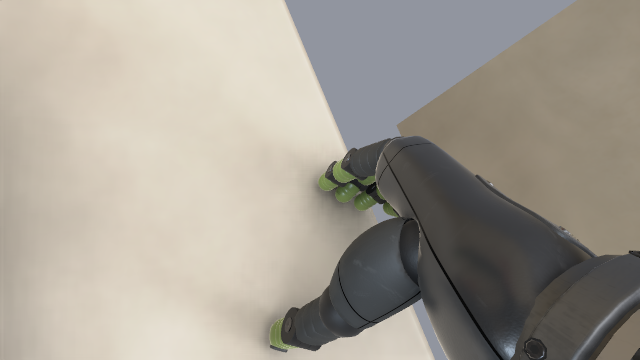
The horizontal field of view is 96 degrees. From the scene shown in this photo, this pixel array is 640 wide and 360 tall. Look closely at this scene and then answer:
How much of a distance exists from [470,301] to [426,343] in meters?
0.195

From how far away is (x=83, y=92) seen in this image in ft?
0.520

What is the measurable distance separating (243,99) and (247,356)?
0.168 meters

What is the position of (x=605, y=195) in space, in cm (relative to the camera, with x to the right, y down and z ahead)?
(126.3, 6.9, 128.1)

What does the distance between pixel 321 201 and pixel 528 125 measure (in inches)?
64.63

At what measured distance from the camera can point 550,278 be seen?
64 millimetres

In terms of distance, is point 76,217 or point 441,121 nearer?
point 76,217

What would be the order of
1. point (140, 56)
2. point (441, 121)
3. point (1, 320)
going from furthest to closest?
point (441, 121), point (140, 56), point (1, 320)

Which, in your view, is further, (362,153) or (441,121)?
(441,121)

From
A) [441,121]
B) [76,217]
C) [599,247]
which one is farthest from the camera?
[441,121]

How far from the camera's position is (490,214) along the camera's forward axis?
0.079 metres

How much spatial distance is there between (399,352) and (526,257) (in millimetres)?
179

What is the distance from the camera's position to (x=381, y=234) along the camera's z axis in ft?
0.327

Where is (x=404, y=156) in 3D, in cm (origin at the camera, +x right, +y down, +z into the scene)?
(3.5, -1.0, 12.0)

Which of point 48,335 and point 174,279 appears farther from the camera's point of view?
point 174,279

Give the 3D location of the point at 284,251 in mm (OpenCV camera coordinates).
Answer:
(-23, 47, 189)

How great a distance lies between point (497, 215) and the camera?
0.078m

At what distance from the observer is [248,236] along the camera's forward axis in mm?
179

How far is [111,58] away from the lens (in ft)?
0.571

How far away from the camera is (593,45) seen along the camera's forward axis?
123.8cm

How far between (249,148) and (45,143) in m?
0.105

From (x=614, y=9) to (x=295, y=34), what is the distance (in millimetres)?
1608

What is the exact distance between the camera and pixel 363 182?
210 millimetres
